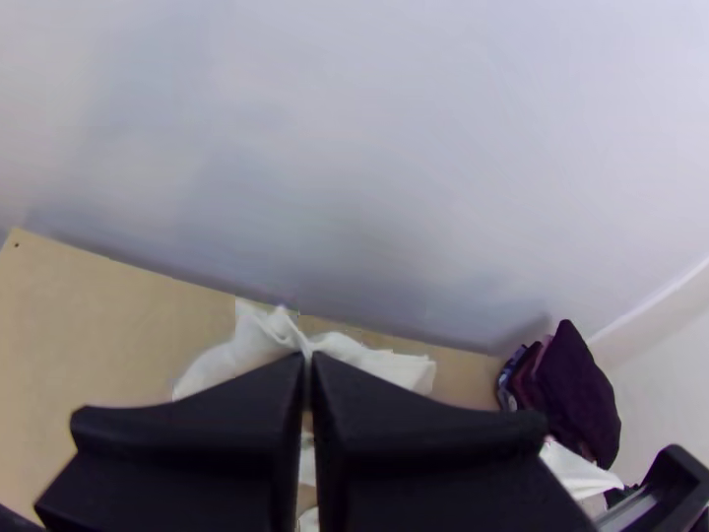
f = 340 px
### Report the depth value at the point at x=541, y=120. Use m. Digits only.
0.316

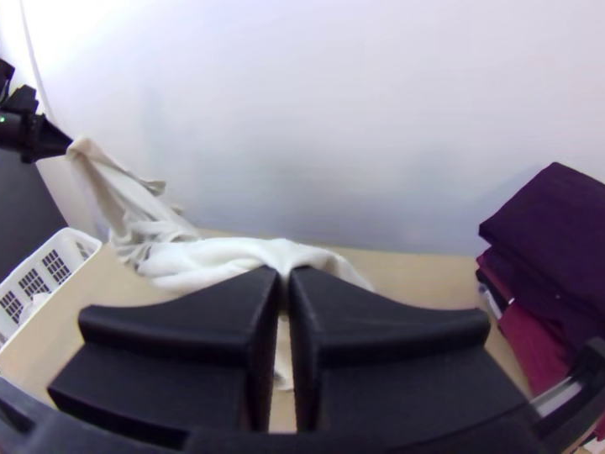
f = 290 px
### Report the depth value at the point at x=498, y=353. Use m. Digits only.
0.289

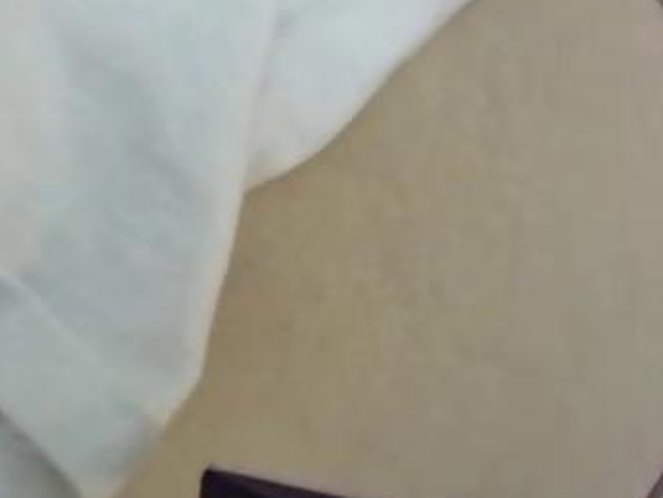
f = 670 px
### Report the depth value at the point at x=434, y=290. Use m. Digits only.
0.200

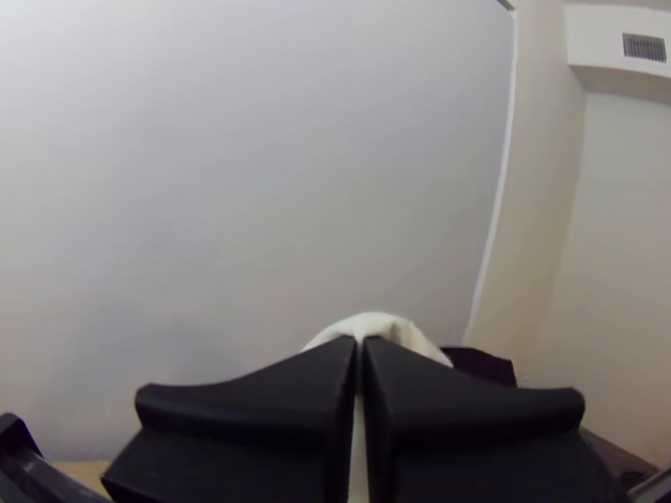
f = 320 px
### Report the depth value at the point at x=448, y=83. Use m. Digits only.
0.696

